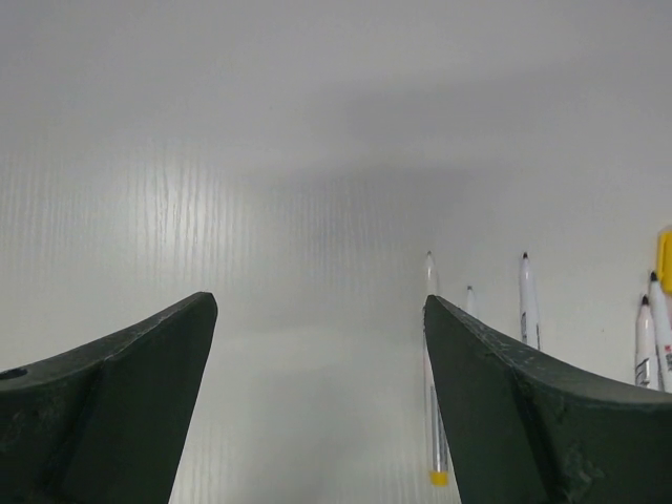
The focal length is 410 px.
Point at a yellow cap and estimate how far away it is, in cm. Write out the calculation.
Pixel: (664, 270)
Endpoints: (664, 230), (664, 291)
Size in the image = 291 - 230 = 61 px
Real size ≈ 4.0 cm
Depth = focal length · real size / size in the image = 410 · 4.0 / 61 = 26.9 cm
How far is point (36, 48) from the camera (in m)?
0.268
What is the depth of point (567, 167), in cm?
26.9
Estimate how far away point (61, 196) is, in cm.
24.9
